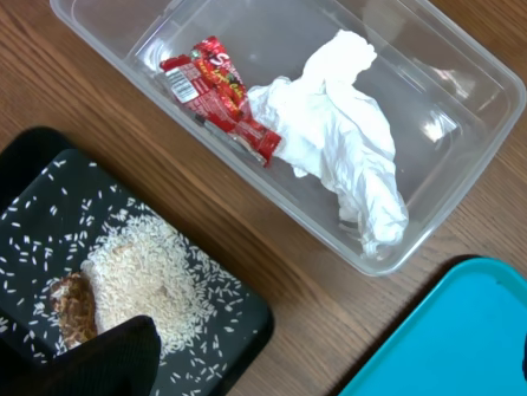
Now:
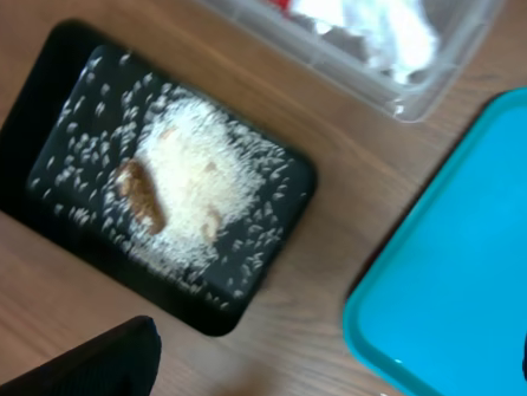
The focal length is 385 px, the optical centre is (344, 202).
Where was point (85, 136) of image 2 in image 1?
[27, 238]
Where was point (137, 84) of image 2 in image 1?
[99, 193]
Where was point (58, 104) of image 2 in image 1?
[7, 200]
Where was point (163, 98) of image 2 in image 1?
[124, 212]
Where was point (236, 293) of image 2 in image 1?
out of view
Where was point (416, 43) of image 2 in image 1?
[389, 218]
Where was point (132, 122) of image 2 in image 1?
[85, 231]
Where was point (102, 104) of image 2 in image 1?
[54, 208]
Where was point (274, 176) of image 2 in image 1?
[227, 309]
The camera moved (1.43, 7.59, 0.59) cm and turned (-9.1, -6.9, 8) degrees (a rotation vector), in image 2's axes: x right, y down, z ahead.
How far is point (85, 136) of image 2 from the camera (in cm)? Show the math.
In image 1: (27, 238)
Lens distortion: small
With the camera's turn undone = (27, 238) rotated by (9.1, 6.9, -8) degrees = (104, 213)
Parallax in y = 213 − 136 = 77 px
Pixels from centre = 213 − 202 = 11 px
Depth = (focal length × move down − pixels from centre × move ahead) ÷ parallax = (385 × 7.59 − 11 × 0.59) ÷ 77 = (2922.15 − 6.49) ÷ 77 = 2915.66 ÷ 77 = 37.9 cm
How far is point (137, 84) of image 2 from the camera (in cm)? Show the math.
In image 1: (99, 193)
Lens distortion: small
With the camera's turn undone = (99, 193) rotated by (9.1, 6.9, -8) degrees = (155, 163)
Parallax in y = 163 − 84 = 79 px
Pixels from centre = 163 − 202 = -39 px
Depth = (focal length × move down − pixels from centre × move ahead) ÷ parallax = (385 × 7.59 − (-39) × 0.59) ÷ 79 = (2922.15 − (-23.01)) ÷ 79 = 2945.16 ÷ 79 = 37.3 cm
